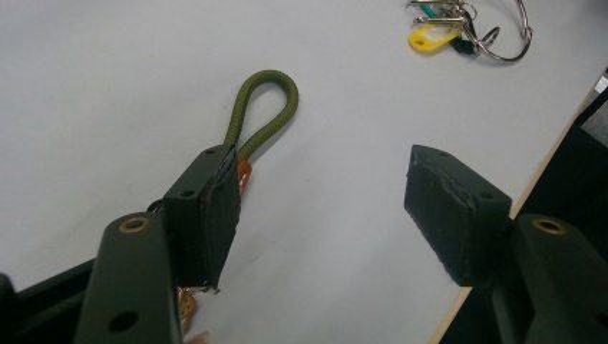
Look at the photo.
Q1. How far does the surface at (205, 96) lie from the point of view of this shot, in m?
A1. 0.180 meters

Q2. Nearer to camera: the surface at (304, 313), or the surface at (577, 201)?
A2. the surface at (304, 313)

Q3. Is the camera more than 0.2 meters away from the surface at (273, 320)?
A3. no

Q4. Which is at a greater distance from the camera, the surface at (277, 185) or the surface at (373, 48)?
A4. the surface at (373, 48)

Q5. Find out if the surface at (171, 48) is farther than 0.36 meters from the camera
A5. no

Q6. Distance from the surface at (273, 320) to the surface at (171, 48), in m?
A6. 0.165 meters

